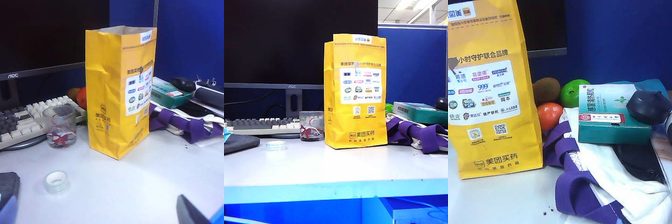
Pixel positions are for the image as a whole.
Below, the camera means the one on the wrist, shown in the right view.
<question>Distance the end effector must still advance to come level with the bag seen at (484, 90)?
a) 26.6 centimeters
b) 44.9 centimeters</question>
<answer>a</answer>
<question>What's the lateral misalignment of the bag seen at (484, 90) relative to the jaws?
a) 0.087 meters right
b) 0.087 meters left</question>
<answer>b</answer>
